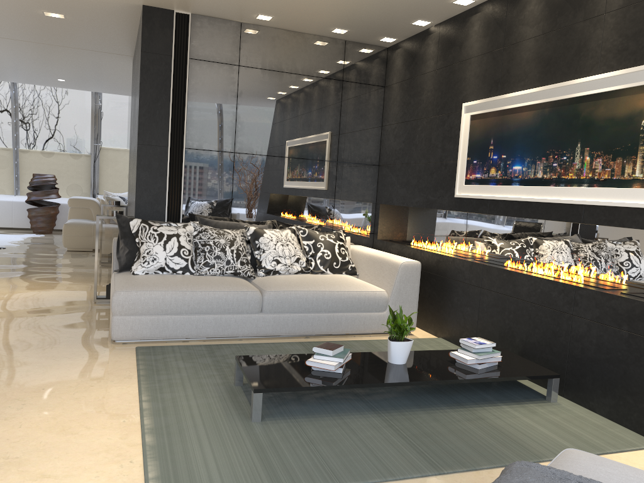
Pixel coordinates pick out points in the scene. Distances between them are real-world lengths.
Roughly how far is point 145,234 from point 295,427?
257 centimetres

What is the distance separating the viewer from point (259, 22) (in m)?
5.62

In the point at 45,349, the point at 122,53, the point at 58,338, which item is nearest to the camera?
the point at 45,349

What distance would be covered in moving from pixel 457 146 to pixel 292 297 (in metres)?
1.95

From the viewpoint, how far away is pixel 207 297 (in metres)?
4.40

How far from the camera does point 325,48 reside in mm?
5963

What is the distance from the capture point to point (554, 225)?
169 inches

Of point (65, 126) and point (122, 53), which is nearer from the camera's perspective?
point (122, 53)

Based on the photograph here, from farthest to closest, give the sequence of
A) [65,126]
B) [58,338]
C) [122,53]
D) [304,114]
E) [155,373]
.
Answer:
1. [65,126]
2. [122,53]
3. [304,114]
4. [58,338]
5. [155,373]

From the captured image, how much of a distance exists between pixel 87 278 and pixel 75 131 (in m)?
6.59

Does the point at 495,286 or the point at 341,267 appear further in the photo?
the point at 341,267

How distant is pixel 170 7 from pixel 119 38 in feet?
5.39

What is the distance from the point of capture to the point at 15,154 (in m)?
11.8

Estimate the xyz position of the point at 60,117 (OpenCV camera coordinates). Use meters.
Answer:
(-5.63, -2.67, 11.99)

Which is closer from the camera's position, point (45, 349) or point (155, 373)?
point (155, 373)

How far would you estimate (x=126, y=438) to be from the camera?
2699mm

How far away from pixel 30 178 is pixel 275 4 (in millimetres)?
9373

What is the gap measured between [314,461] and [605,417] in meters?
1.91

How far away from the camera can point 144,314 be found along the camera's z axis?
167 inches

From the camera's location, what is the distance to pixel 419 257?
5.44m

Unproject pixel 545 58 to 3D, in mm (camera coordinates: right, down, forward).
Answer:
(1573, -1285, 3923)

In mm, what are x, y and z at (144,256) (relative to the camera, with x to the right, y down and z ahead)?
(-1508, 131, 4733)

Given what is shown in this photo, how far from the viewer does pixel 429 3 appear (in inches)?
186
